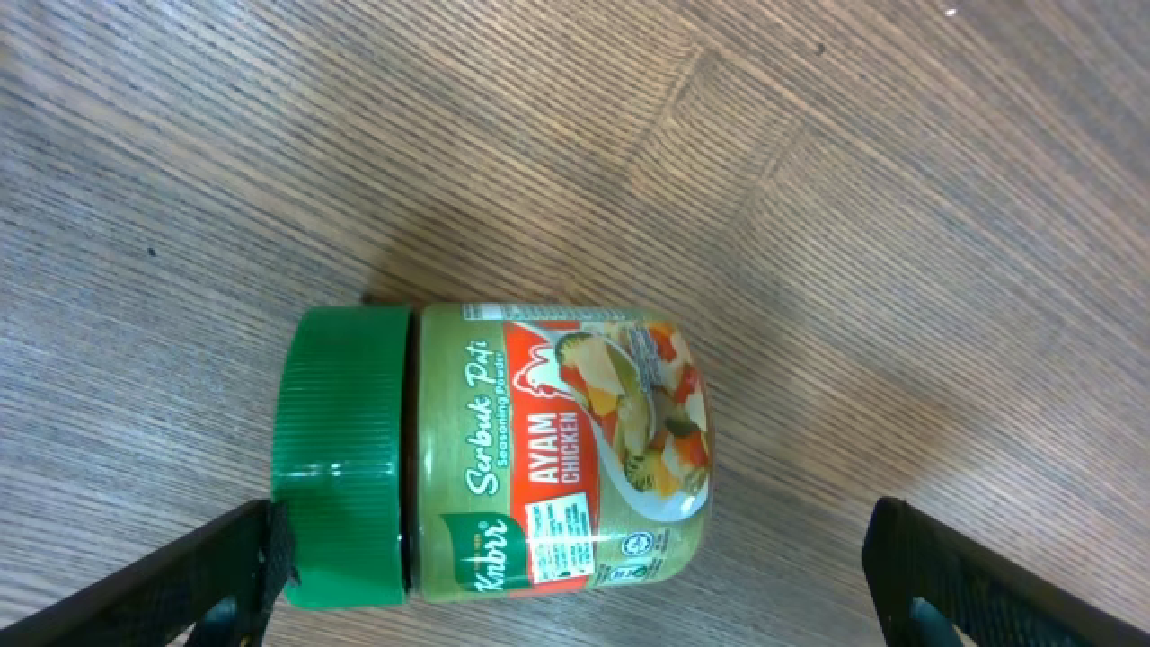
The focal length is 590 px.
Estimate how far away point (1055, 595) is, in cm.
6.4
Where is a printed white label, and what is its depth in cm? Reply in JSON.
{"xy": [561, 514], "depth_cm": 11.5}
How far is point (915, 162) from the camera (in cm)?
17.9
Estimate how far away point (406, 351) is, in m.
0.122
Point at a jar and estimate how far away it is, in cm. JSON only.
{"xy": [493, 448], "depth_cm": 11.3}
